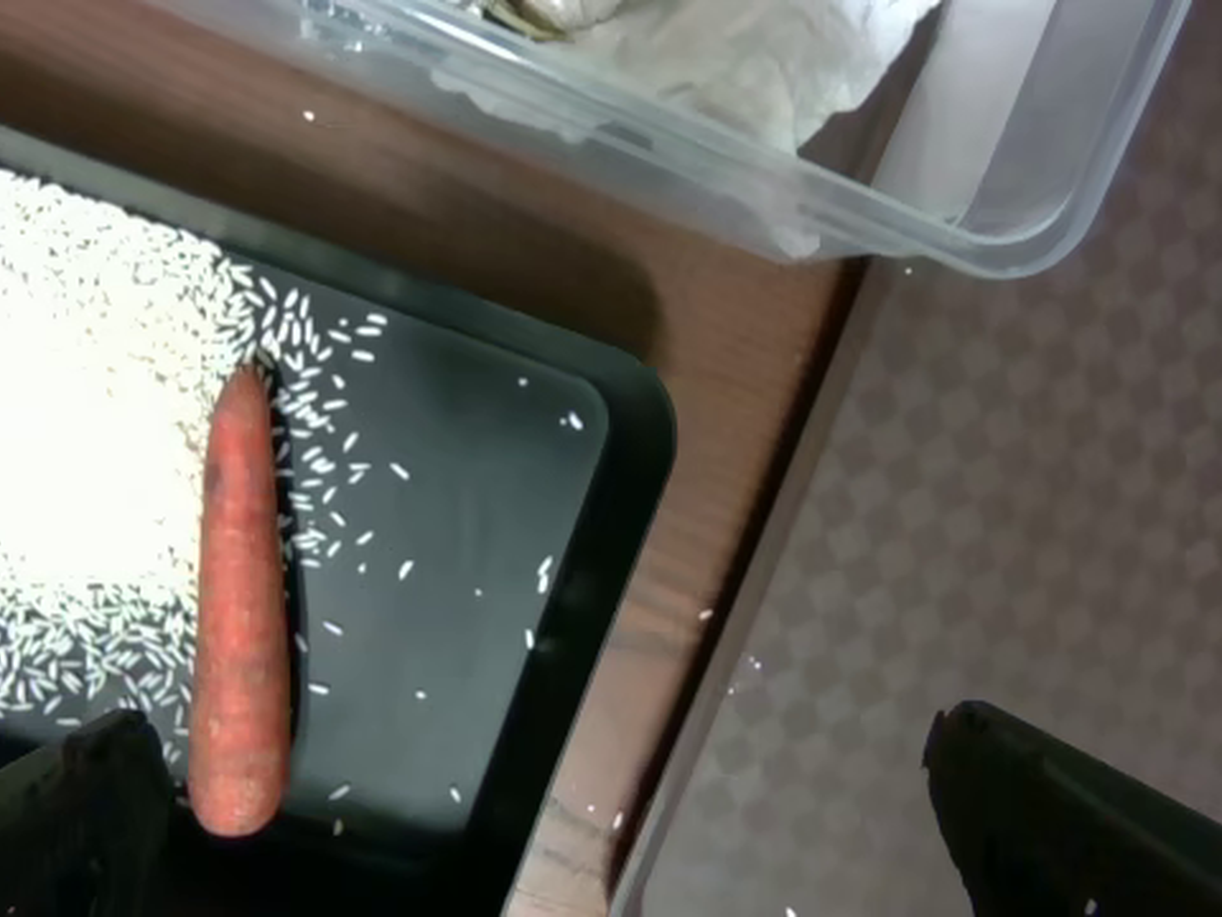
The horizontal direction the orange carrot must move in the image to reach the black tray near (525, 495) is right.
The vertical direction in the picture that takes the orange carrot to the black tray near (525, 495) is up.
